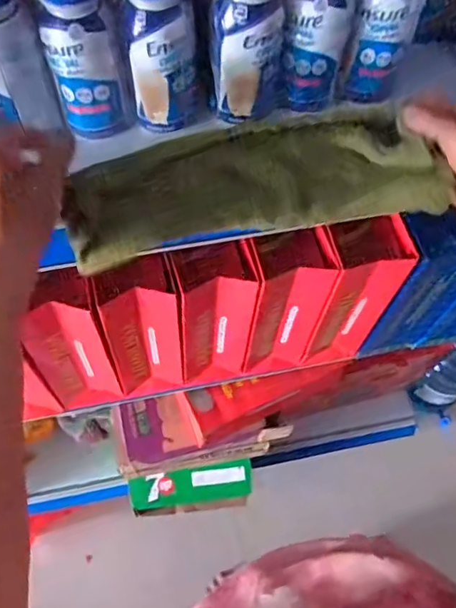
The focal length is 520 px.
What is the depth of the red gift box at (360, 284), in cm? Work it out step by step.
Edge pixels: (372, 218), (351, 358)
Physical span ≈ 17.3 cm
Span in the image = √((372 - 351)² + (358 - 218)²) = 142 px
Distance = focal length × physical span / span in the image = 520 × 17.3 / 142 = 63.4 cm
